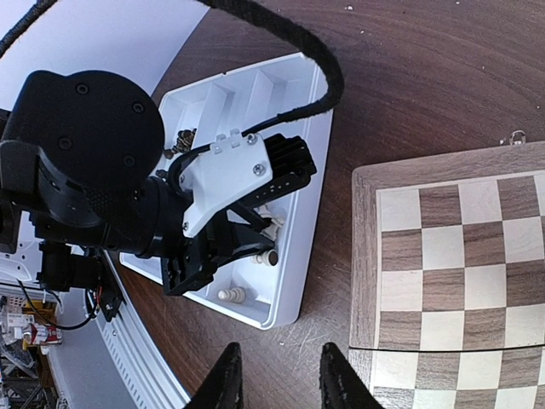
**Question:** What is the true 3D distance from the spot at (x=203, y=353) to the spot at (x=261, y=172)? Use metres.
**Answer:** 0.247 m

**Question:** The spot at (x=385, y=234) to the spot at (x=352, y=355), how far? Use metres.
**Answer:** 0.095 m

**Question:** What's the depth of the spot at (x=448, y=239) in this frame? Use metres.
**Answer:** 0.177 m

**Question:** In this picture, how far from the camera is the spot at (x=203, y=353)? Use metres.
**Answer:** 0.299 m

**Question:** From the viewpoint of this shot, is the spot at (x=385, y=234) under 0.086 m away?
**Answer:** no

